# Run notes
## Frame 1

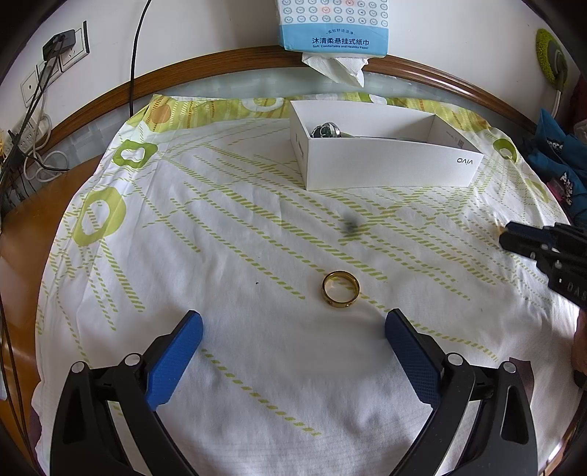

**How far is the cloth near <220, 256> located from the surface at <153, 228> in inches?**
Straight line: 3 inches.

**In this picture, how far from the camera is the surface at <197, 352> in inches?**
Looks like 4 inches.

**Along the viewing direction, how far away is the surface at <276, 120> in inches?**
Around 10 inches.

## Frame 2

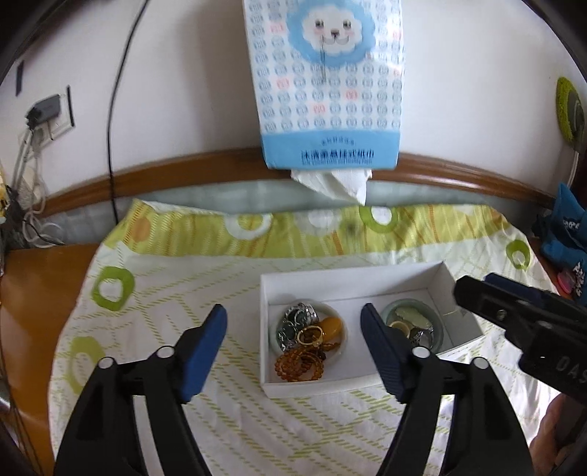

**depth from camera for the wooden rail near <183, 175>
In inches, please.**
The wooden rail near <183, 175> sits about 10 inches away.

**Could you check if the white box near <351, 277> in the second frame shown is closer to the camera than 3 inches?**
no

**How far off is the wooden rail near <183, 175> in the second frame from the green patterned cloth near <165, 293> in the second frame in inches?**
I get 6 inches.

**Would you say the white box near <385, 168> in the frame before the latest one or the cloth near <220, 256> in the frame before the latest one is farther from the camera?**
Farther: the white box

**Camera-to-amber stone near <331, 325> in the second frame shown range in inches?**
The amber stone near <331, 325> in the second frame shown sits about 7 inches away.

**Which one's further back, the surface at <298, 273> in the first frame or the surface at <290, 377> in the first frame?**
I think the surface at <298, 273> in the first frame.

